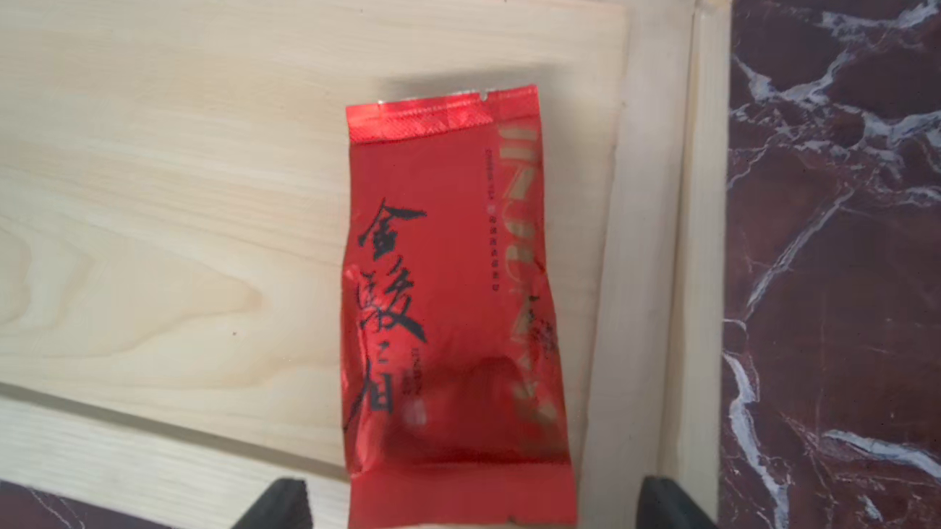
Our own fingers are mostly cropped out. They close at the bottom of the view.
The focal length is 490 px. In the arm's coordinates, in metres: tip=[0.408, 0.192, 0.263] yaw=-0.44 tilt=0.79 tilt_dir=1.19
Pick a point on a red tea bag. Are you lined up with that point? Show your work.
Red tea bag: pixel (455, 423)
Going straight down, the gripper lands at: (478, 485)
Gap right in the picture ≈ -0.005 m
Gap up in the picture ≈ 0.013 m
Picture right, in the arm's axes = (cos(yaw), sin(yaw)) = (cos(-0.44), sin(-0.44)) = (0.905, -0.426)
Picture up, in the arm's axes = (-sin(yaw), cos(yaw)) = (0.426, 0.905)
Move = gap right · picture right + gap up · picture up = -0.005 · (0.905, -0.426) + 0.013 · (0.426, 0.905) = (0.001, 0.014) m
New position = tip + move = (0.408, 0.192) + (0.001, 0.014) = (0.409, 0.206) m
Length of the move = √(0.001² + 0.014²) = 0.014 m
Lined up (within 0.02 m)? 0.014 < 0.02, so yes
